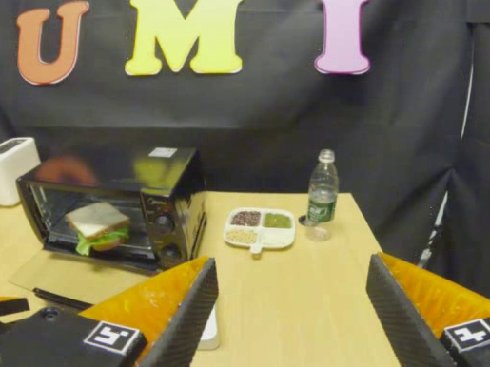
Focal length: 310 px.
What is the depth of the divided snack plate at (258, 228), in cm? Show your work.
Physical span: about 15.8 cm
Edges: (224, 232), (295, 232)
Apparent span = 295 - 224 = 71 px
Distance from the camera = focal length * physical span / apparent span = 310 * 15.8 / 71 = 69.0 cm
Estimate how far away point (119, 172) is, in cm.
50.8
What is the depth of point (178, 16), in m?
0.77
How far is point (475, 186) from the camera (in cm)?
76.6
